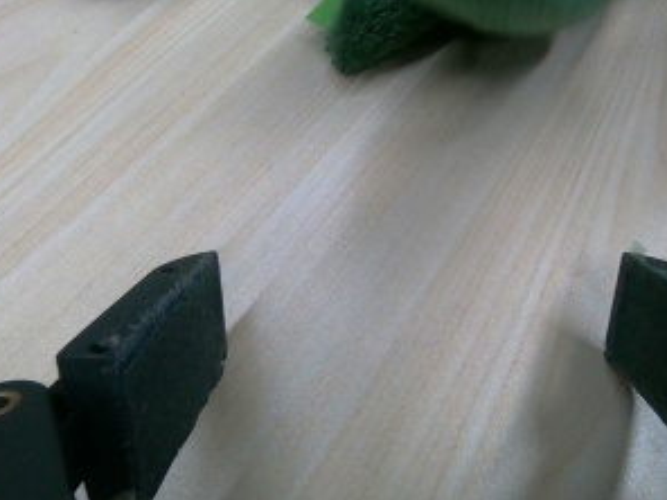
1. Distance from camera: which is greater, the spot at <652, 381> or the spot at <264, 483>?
The spot at <264, 483>
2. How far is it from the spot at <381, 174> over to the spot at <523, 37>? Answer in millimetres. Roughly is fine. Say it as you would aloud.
Sixty-eight millimetres
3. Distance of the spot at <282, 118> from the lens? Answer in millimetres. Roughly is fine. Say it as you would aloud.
One hundred thirty-six millimetres
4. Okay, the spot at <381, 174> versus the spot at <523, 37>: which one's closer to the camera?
The spot at <381, 174>
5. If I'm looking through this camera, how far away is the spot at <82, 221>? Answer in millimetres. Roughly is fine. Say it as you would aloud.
One hundred twenty-four millimetres
